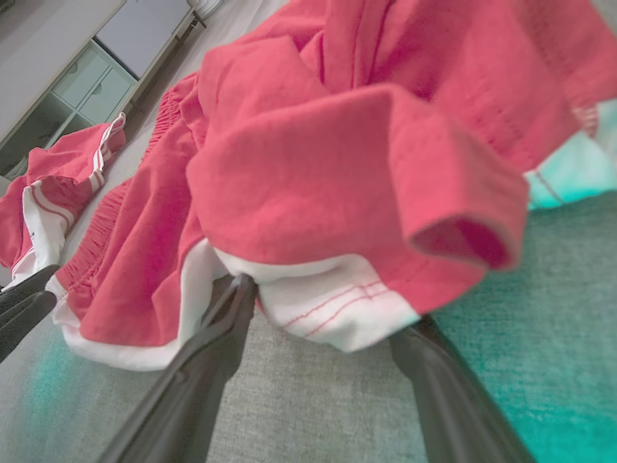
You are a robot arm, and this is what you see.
[request] Please determine how far apart the surface at (x=265, y=361) and the surface at (x=376, y=196) are. [mm] Roughly is fine. Reply in plain English.
[reply] Around 73 mm, point to point.
[request] Work out how far the surface at (x=376, y=196) is from the camera's viewpoint. [mm] Roughly is fine. Reply in plain English.
[reply] Maybe 81 mm.
[request] Need depth of the surface at (x=265, y=125) from the camera. [mm] Roughly is fine. Reply in plain English.
[reply] Maybe 86 mm.
[request] Where along the depth axis is the surface at (x=252, y=376), counting from the camera (mm)? Roughly is fine. Reply in plain English.
[reply] I'd estimate 113 mm.
[request] So which is further, the surface at (x=418, y=62) or the surface at (x=572, y=199)? Reply in plain English.
[reply] Probably the surface at (x=418, y=62).
[request] What's the range from the camera to the surface at (x=265, y=361) (mm)? Roughly is fine. Reply in plain English.
[reply] It's about 113 mm away.
[request] Please report the distance between the lens and the surface at (x=411, y=285). [mm] Roughly is fine. Reply in plain English.
[reply] 81 mm from the camera.
[request] Tell me the distance between the surface at (x=411, y=285) and the surface at (x=265, y=125). [mm] Roughly is fine. Reply in plain English.
[reply] The distance is about 57 mm.
